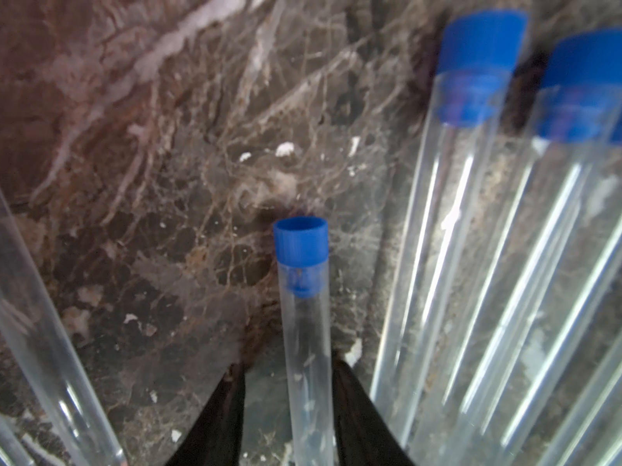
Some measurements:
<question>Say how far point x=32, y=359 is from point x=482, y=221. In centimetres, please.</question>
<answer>17 centimetres</answer>
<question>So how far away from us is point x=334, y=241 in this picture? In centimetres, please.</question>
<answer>8 centimetres</answer>
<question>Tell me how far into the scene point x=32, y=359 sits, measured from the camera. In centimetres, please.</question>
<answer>10 centimetres</answer>
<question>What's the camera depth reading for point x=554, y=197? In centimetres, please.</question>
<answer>8 centimetres</answer>
